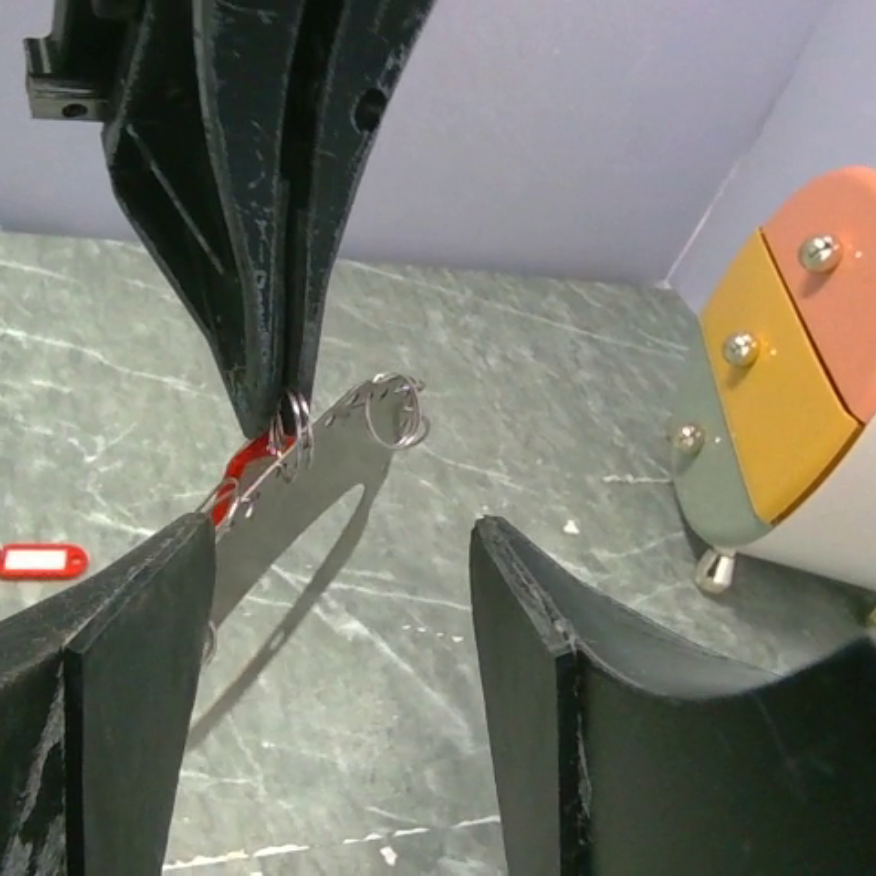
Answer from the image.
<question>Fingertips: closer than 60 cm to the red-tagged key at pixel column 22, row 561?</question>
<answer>yes</answer>
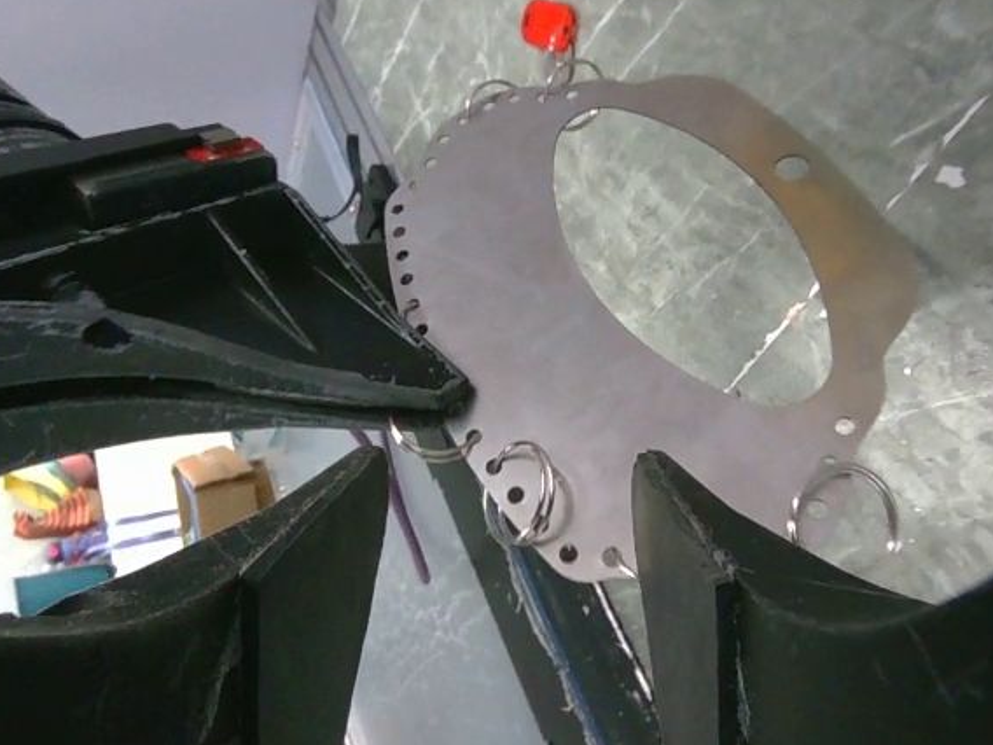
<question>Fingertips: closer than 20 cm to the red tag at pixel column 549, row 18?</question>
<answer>no</answer>
